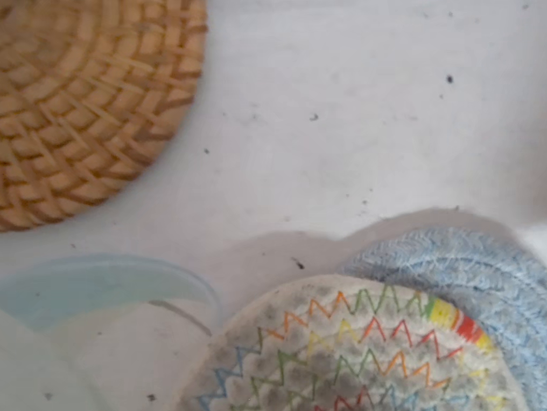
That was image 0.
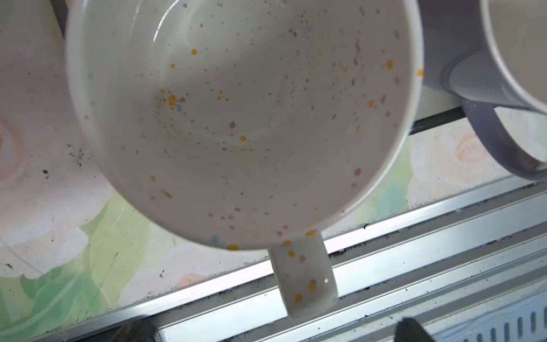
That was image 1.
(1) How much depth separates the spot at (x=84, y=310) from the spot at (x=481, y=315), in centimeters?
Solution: 5.2
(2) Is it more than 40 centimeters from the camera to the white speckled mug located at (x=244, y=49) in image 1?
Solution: nope
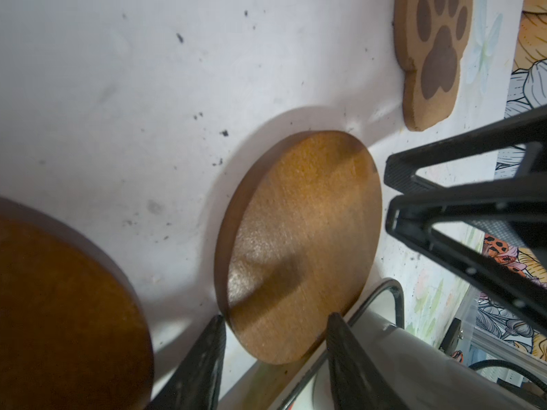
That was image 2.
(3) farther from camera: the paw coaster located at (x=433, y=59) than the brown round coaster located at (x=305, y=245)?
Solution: yep
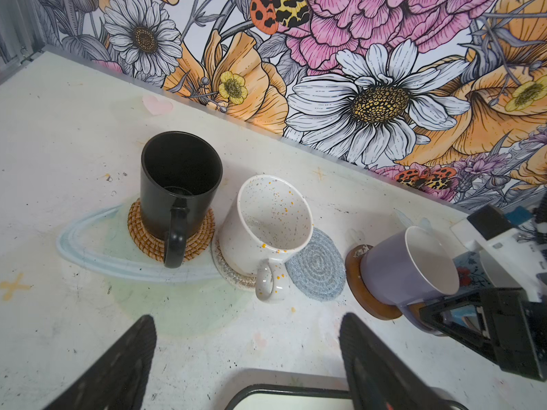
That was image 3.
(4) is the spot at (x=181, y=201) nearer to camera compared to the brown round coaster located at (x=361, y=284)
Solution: yep
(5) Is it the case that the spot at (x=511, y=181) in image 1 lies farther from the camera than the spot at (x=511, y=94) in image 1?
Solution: yep
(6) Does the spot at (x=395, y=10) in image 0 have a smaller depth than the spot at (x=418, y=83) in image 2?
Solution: yep
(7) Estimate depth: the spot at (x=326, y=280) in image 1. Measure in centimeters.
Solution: 11.4
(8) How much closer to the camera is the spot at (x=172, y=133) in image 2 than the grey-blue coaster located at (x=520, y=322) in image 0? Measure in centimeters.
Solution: 2.6
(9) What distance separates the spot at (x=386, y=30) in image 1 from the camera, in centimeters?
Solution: 10.0
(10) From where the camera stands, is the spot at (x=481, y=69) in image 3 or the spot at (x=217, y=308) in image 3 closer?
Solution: spot at (x=217, y=308) in image 3
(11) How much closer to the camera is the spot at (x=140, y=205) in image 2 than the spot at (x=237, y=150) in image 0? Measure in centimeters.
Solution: 3.9
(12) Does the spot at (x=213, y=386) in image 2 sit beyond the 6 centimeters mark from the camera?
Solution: yep
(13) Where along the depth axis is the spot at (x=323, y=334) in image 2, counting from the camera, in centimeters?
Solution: 12.8
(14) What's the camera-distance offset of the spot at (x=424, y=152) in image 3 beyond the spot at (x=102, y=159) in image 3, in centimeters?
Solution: 28.4
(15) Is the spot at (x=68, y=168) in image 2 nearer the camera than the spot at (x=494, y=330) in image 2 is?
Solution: yep
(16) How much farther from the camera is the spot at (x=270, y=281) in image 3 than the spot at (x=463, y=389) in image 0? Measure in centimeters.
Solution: 13.2
